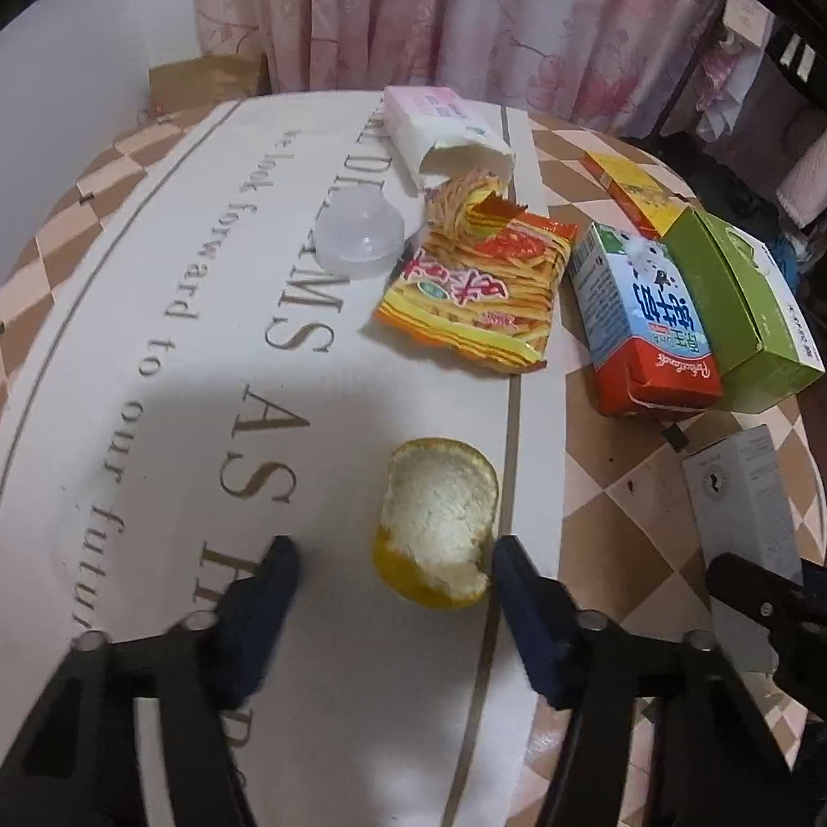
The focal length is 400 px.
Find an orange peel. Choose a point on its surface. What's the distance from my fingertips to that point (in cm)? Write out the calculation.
Where the fingertips would meet: pixel (393, 542), depth ≈ 13.1 cm
Orange peel: pixel (436, 529), depth ≈ 10.4 cm
Ahead = object depth - fingertip depth = 10.4 - 13.1 = -2.7 cm
Right of the fingertips ≈ 1.2 cm
Down from the fingertips ≈ -1.1 cm
Distance = √(ahead² + right² + down²) = √((-2.7)² + 1.2² + (-1.1)²) = 3.2 cm
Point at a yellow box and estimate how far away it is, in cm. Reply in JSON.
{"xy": [628, 183], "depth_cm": 19.7}
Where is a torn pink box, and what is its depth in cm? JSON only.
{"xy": [436, 129], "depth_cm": 15.6}
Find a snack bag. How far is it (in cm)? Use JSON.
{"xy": [478, 284], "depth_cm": 14.8}
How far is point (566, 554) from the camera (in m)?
0.127
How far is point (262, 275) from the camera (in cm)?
15.9
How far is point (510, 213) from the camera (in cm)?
11.5
